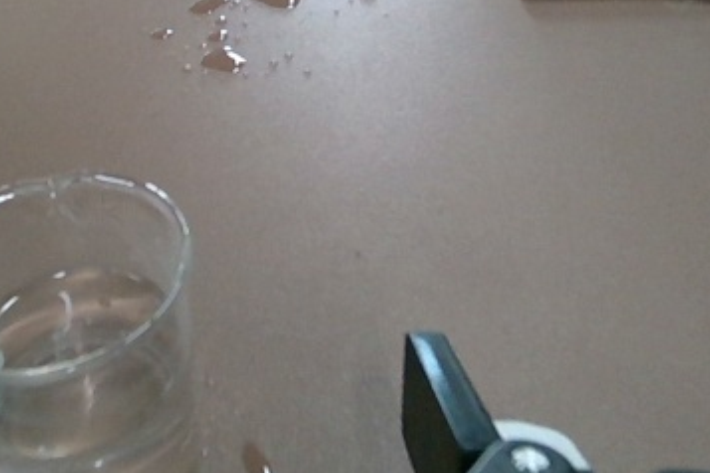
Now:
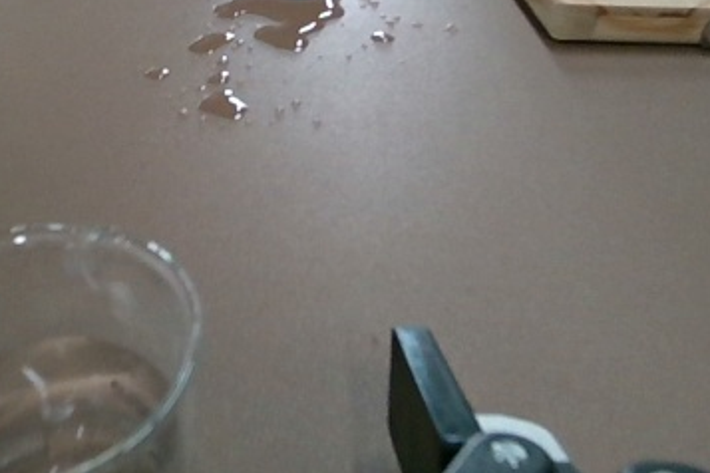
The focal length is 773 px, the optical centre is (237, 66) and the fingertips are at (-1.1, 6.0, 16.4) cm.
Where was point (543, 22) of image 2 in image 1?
out of view
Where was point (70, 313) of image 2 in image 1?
[84, 248]
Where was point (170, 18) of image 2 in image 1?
out of view
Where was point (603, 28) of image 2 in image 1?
out of view
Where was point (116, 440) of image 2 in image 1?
[124, 335]
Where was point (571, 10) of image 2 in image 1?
out of view
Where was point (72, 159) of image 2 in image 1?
[87, 114]
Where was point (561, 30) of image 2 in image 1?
out of view
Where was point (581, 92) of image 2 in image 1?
[548, 36]
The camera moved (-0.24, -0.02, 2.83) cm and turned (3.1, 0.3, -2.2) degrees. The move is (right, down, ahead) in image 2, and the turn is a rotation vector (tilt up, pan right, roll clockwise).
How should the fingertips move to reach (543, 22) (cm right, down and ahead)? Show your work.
In image 1: out of view, so can't triangulate
Depth by eye ≈ 32.4 cm
Right of the camera = (x - centre x) · depth / focal length = (543 - 237) · 32.4 / 773 = 12.8 cm
Down from the camera = (y - centre y) · depth / focal length = (22 - 66) · 32.4 / 773 = -1.8 cm
Offset = (right, down, depth) - fingertips = (12.8, -1.8, 32.4) - (-1.1, 6.0, 16.4) = (13.9, -7.8, 16.0) cm
Between the fingers? no
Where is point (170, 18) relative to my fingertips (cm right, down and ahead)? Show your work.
In image 1: out of view, so can't triangulate
Depth by eye ≈ 34.1 cm
Right of the camera = (x - centre x) · depth / focal length = (170 - 237) · 34.1 / 773 = -3.0 cm
Down from the camera = (y - centre y) · depth / focal length = (18 - 66) · 34.1 / 773 = -2.1 cm
Offset = (right, down, depth) - fingertips = (-3.0, -2.1, 34.1) - (-1.1, 6.0, 16.4) = (-1.9, -8.1, 17.7) cm
Between the fingers? no
